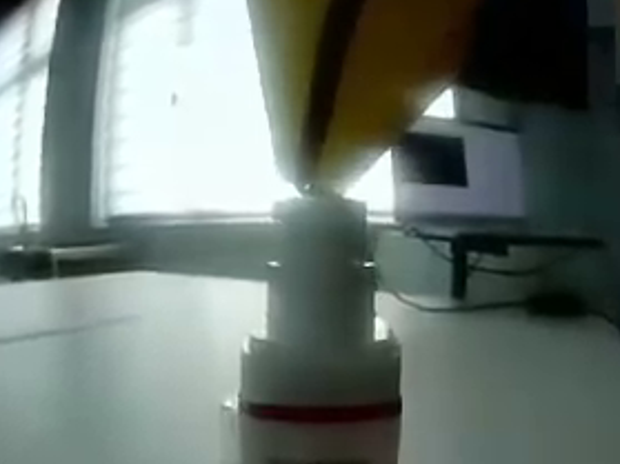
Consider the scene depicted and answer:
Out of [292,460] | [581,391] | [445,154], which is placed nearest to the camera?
[292,460]

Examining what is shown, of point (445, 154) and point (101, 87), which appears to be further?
point (101, 87)

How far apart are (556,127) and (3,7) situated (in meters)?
4.093

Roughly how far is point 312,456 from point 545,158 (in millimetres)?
1092

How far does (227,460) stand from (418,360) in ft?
0.749

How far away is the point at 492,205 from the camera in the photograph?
984 mm

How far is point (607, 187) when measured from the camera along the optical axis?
918 millimetres

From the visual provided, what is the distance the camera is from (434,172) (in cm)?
94.5

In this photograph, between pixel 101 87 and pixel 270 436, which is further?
pixel 101 87

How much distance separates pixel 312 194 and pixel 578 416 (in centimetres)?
26.3

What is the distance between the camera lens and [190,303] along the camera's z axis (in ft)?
2.317

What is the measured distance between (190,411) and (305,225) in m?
0.227

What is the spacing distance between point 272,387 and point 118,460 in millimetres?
166

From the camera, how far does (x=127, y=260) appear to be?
1992mm

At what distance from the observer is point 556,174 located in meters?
0.980

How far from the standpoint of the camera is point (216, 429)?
0.239m

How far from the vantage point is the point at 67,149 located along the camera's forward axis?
2.295 meters

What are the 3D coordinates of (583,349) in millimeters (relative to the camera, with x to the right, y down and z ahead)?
(281, 109, 413)

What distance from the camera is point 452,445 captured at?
0.217 metres

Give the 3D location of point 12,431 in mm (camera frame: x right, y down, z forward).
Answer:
(-168, 105, 207)

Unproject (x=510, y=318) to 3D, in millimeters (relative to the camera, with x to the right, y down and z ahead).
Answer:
(275, 111, 597)

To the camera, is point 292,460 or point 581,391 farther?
point 581,391

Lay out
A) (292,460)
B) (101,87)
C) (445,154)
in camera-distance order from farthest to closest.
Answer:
(101,87) > (445,154) > (292,460)
